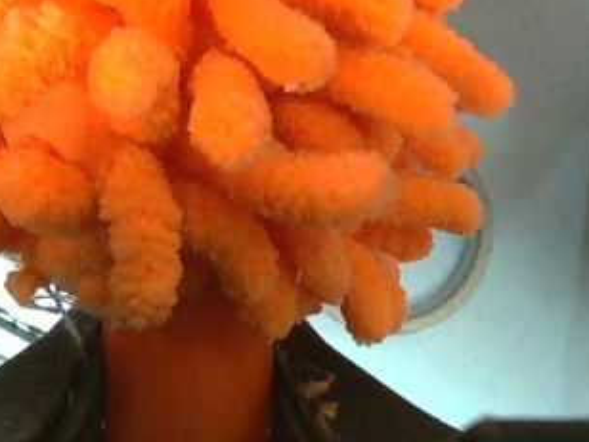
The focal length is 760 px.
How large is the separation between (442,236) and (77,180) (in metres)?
0.289

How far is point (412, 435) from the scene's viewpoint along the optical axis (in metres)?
0.082

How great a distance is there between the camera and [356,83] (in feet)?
0.299

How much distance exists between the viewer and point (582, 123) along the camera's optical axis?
0.359 metres

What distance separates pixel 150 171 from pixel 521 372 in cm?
31.3

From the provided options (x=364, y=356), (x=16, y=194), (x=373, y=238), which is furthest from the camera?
(x=364, y=356)

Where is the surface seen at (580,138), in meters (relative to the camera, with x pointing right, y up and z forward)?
(0.128, 0.037, 0.359)

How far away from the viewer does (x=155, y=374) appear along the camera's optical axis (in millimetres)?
100

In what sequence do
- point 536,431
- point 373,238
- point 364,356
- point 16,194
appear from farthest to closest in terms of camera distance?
1. point 364,356
2. point 373,238
3. point 16,194
4. point 536,431

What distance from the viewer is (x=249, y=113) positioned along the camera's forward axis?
0.263 feet

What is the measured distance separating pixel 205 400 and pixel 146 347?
0.011 m

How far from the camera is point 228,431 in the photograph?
10.2 cm

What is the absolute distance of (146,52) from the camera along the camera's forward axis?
7.6 cm

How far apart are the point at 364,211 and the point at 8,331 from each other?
29.2 cm

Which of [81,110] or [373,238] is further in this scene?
[373,238]

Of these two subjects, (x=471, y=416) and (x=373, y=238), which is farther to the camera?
(x=471, y=416)

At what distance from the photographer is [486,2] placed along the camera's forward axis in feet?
1.153

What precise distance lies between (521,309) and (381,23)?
0.293m

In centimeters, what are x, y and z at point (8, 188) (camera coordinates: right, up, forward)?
(-3.0, 0.3, 7.7)

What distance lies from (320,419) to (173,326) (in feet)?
0.081

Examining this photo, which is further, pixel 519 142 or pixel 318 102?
pixel 519 142

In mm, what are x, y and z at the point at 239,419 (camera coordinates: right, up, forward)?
(-8, -27, 103)

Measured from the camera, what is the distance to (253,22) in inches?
3.19
